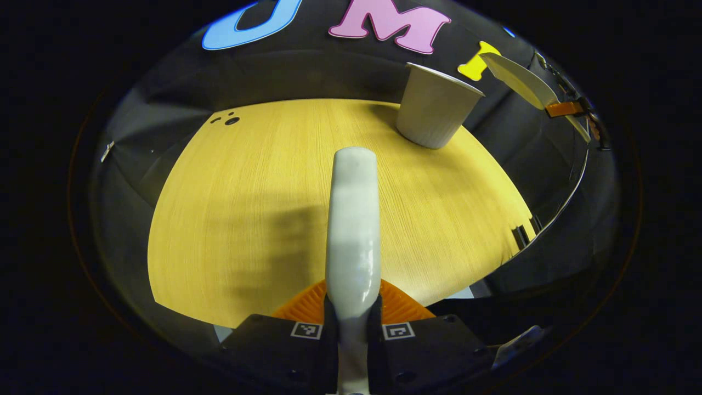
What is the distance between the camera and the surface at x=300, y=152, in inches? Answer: Depth: 14.6 in.
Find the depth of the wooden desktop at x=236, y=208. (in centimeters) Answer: 26.9 cm, roughly.
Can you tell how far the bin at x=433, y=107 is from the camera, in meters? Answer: Roughly 0.332 m.
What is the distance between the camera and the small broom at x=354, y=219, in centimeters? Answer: Roughly 12.2 cm from the viewpoint.
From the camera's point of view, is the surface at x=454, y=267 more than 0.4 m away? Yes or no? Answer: No.
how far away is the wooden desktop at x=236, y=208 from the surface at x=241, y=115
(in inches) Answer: Somewhere around 17.5 in.
